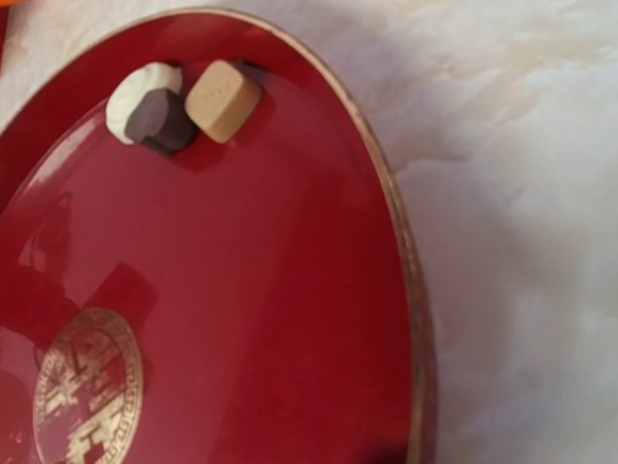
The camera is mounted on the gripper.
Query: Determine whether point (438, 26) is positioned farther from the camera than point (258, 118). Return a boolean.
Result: false
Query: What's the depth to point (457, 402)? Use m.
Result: 0.146 m
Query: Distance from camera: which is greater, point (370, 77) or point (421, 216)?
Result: point (370, 77)
